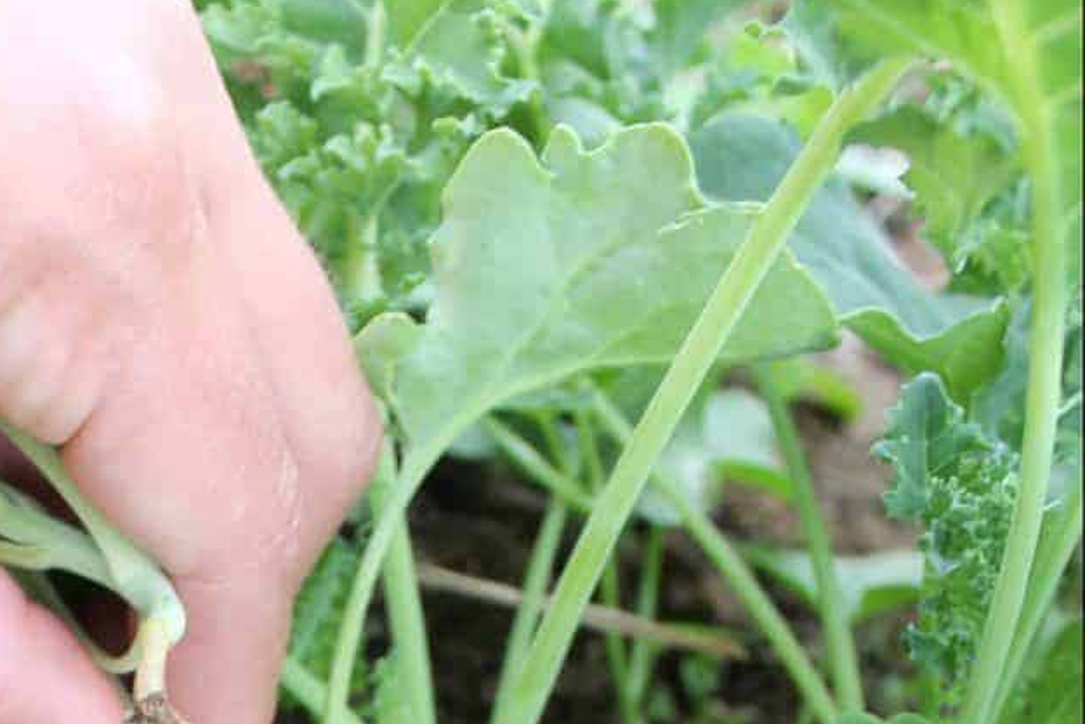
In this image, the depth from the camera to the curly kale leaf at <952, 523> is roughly 37 cm.
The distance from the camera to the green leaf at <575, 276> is 36 cm.
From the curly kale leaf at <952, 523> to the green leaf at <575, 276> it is 6 cm.
